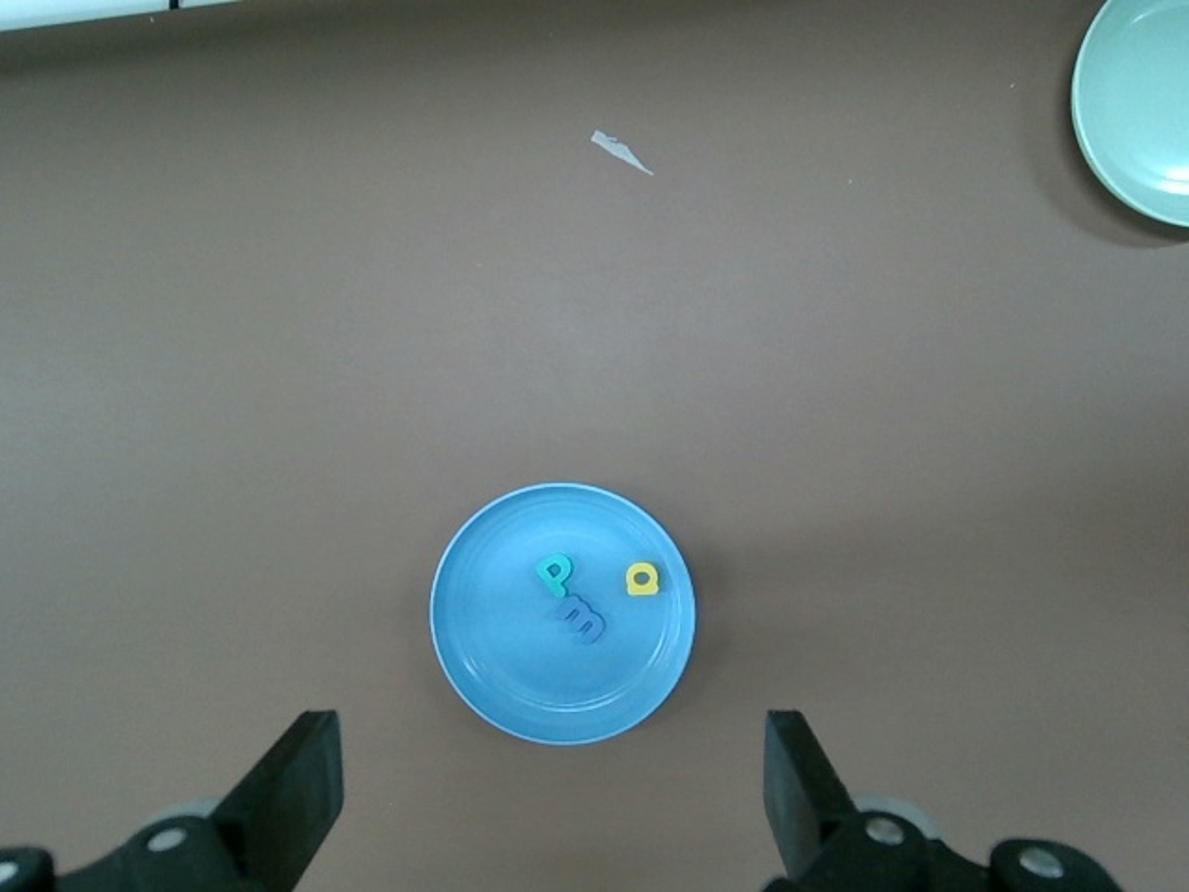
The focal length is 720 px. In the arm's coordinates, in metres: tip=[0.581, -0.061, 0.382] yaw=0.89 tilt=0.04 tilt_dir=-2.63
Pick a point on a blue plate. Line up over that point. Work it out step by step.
Blue plate: at (563, 658)
Going straight down, the gripper lands at: (607, 501)
Gap right in the image: about -0.036 m
Gap up in the image: about -0.122 m
Image right, in the arm's axes = (cos(yaw), sin(yaw)) = (cos(0.89), sin(0.89)) = (0.629, 0.777)
Image up, in the arm's axes = (-sin(yaw), cos(yaw)) = (-0.777, 0.629)
Move = gap right * image right + gap up * image up = -0.036 * (0.629, 0.777) + (-0.122) * (-0.777, 0.629) = (0.072, -0.105) m
New position = tip + move = (0.581, -0.061) + (0.072, -0.105) = (0.653, -0.166) m
Length of the move = sqrt(0.072^2 + (-0.105)^2) = 0.127 m
Lined up before the move (within 0.02 m)? 0.127 >= 0.02, so no
